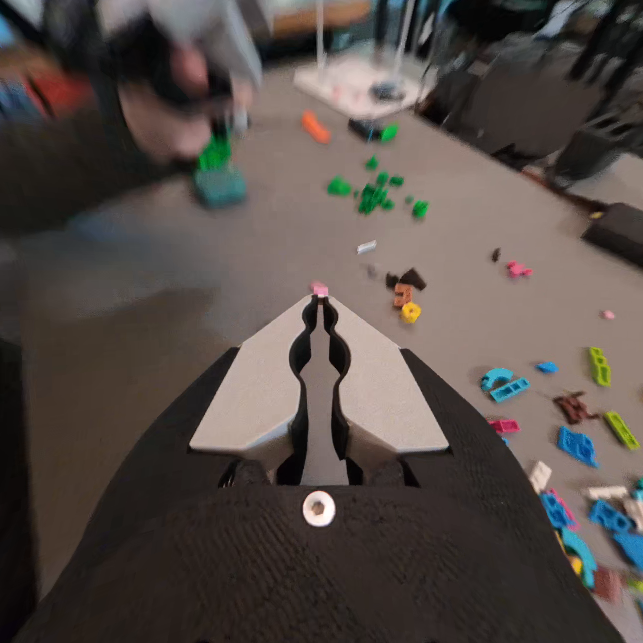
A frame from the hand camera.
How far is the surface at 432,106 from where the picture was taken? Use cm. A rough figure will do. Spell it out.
fifty-one centimetres

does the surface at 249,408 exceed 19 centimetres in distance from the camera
nope

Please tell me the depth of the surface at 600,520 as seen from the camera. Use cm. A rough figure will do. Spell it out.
seventeen centimetres

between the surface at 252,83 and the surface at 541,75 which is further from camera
the surface at 541,75

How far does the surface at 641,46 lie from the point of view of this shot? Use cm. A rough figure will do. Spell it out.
one hundred fifteen centimetres

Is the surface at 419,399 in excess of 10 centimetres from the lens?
nope

